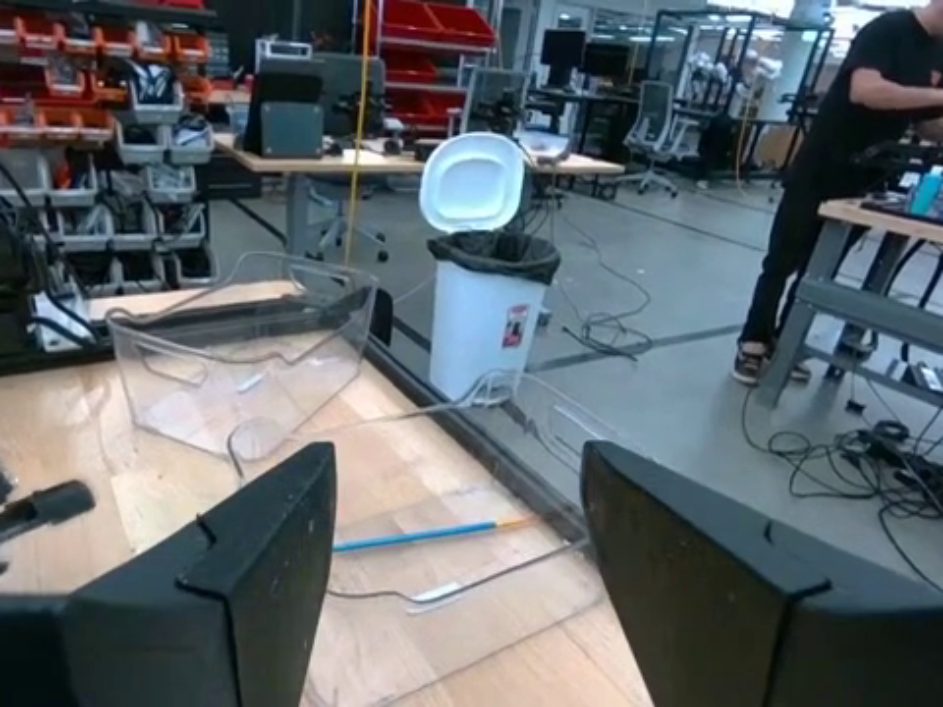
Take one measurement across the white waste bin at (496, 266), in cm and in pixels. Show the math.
Real size ≈ 85.0 cm
Edges: (485, 133), (496, 370)
Apparent size = √((496 - 485)² + (370 - 133)²) = 237 px
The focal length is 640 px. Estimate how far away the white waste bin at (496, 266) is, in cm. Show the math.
Depth = focal length · real size / apparent size = 640 · 85.0 / 237 = 229.5 cm
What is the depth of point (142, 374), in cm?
56.6
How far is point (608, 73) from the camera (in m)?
5.434
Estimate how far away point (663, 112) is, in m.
5.492
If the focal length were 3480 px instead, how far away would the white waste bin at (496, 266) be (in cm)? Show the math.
Depth = focal length · real size / apparent size = 3480 · 85.0 / 237 = 1248.1 cm
